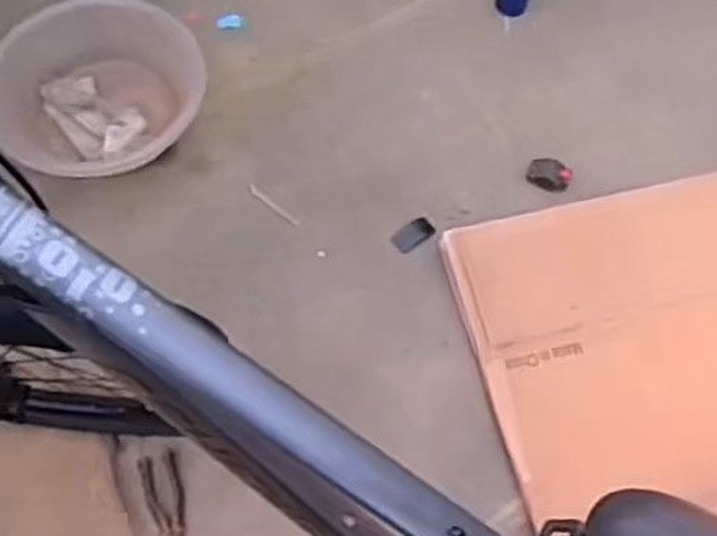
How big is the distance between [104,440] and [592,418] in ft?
2.23

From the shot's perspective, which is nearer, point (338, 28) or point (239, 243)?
point (239, 243)

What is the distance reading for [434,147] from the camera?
4.801 feet

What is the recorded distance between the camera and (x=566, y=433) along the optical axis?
1263 mm

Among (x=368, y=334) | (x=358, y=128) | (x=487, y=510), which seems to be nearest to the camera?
(x=487, y=510)

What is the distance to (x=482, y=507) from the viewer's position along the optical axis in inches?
47.91

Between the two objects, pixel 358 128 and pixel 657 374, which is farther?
pixel 358 128

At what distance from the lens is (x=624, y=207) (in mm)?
1317

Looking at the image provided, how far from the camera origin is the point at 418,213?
1422 mm

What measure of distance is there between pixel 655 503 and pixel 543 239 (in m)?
0.91

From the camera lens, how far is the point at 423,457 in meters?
1.26

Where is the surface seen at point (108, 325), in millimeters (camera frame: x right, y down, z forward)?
(-151, 34, 557)

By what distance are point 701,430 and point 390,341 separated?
0.47 metres

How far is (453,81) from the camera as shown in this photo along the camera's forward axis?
1.51 metres

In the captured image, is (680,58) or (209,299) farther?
(680,58)

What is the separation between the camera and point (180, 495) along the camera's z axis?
124.5 cm

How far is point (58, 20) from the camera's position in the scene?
141.0 cm

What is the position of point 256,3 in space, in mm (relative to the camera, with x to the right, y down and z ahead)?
(-181, -471, 1596)

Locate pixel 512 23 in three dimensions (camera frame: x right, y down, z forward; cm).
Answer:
(27.3, -43.4, 156.6)

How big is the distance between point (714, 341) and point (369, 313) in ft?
1.69

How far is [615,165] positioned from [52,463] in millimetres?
971

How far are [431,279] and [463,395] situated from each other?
0.612 feet

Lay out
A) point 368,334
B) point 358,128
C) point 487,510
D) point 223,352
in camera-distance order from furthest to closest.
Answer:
point 358,128, point 368,334, point 487,510, point 223,352
